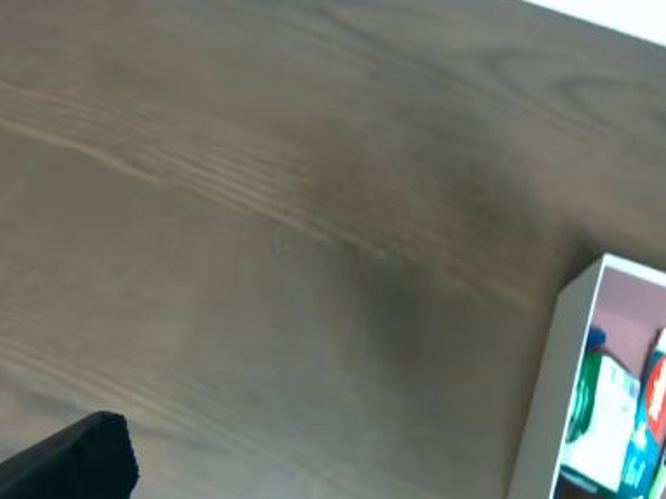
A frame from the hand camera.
What's the sideways correction so the jaws line up with the toothpaste tube seen at column 658, row 385? -> 21.2 centimeters to the right
Camera distance of the toothpaste tube seen at column 658, row 385? -> About 43.8 centimeters
